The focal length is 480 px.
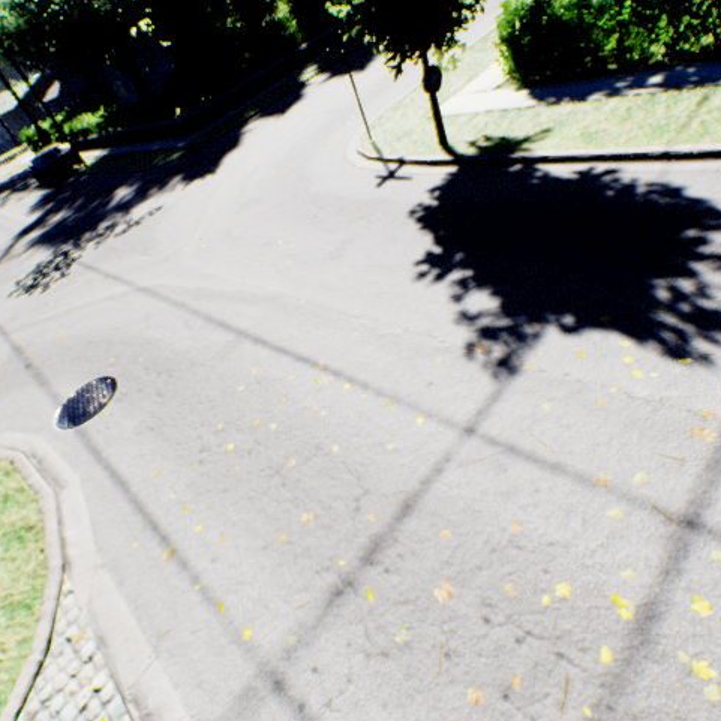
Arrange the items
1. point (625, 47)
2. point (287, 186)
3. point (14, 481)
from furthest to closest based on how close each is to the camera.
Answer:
1. point (287, 186)
2. point (625, 47)
3. point (14, 481)

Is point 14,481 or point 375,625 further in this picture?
point 14,481

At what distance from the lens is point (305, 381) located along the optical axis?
6191 mm

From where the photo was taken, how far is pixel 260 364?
6782mm

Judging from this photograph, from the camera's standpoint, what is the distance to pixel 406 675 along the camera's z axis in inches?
140

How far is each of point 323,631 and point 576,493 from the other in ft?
7.60

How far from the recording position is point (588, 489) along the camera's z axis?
4.11 meters

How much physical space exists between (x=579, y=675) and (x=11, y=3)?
36040mm

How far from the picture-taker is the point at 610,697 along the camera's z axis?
125 inches

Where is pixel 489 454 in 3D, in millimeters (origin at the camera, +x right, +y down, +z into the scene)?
(1167, 855, 4609)

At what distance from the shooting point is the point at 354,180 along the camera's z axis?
10532mm

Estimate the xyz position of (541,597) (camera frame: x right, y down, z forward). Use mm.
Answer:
(1275, 1677, 3660)

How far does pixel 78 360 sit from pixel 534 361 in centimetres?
806

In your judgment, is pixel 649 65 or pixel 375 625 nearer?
pixel 375 625

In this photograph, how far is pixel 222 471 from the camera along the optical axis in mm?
5526

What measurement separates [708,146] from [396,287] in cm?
460

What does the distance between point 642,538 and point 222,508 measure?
12.4 ft

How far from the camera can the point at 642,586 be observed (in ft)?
11.6

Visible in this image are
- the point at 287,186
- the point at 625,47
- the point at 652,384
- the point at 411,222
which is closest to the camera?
the point at 652,384

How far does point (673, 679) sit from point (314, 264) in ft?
22.7

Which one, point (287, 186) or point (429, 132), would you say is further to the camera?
point (287, 186)

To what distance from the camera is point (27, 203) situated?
81.1 ft

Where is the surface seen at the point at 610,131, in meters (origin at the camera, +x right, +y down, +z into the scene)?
(4.06, -3.78, 8.05)
